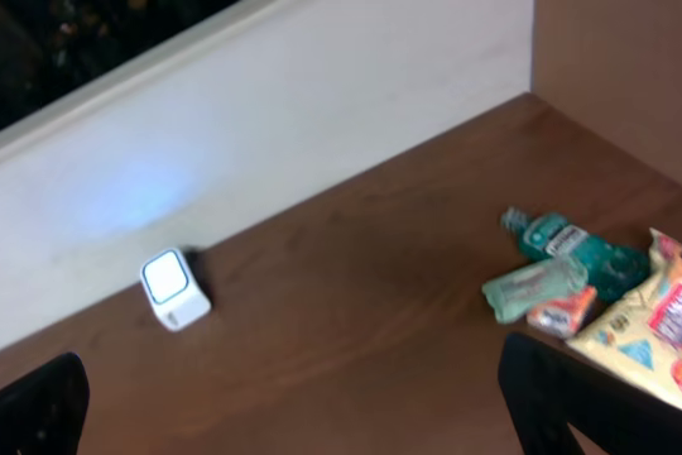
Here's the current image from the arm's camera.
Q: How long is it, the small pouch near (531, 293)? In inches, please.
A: It measures roughly 5.0 in.
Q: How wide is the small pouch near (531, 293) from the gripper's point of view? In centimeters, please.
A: That'd be about 5.4 cm.
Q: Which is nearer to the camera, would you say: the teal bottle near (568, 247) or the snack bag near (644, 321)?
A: The snack bag is in front.
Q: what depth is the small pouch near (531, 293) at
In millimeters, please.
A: Approximately 523 mm.
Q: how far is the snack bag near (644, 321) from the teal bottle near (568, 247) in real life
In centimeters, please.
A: approx 12.4 cm
